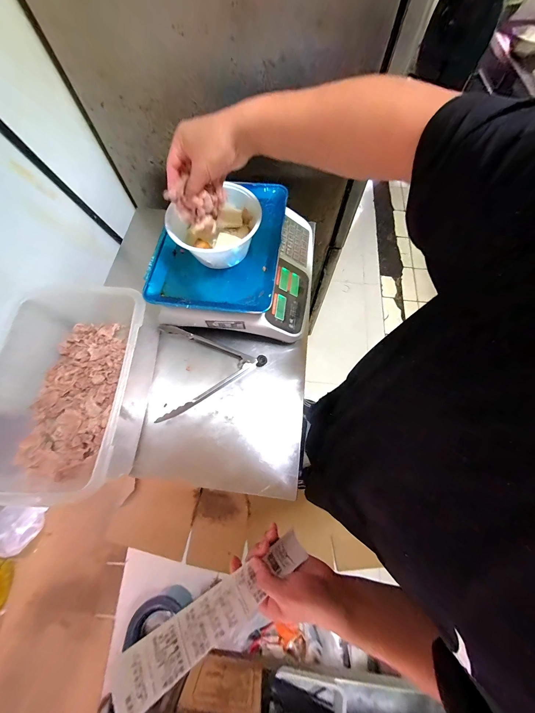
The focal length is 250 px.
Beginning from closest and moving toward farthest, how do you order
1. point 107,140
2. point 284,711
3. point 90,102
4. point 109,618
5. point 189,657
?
point 189,657, point 90,102, point 107,140, point 284,711, point 109,618

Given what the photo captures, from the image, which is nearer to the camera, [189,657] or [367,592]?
[189,657]

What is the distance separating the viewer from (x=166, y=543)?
1.434 meters

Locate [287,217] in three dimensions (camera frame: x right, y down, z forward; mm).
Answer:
(47, -330, 585)

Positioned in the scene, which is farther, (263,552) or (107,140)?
(107,140)

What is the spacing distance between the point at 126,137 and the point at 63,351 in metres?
0.549

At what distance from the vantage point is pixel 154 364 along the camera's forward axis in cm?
54.0

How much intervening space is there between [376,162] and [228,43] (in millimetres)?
432

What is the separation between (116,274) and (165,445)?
0.588 meters

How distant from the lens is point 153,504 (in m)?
1.598

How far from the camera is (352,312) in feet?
5.811

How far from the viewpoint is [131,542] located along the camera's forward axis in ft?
4.307

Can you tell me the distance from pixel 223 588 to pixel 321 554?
1.175 m

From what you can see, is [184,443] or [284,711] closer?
[184,443]

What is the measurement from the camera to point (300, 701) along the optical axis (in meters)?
0.727

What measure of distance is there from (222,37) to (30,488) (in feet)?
2.863

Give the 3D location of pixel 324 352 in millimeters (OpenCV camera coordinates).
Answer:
(381, -28, 1643)

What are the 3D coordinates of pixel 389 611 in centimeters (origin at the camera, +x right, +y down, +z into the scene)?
(16.6, 34.7, 33.5)

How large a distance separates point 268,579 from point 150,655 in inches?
5.62

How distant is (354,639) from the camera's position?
0.998ft

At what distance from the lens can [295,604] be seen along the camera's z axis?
0.309m

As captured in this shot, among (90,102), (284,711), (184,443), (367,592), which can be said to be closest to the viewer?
(367,592)

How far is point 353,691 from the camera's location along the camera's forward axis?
2.506 feet
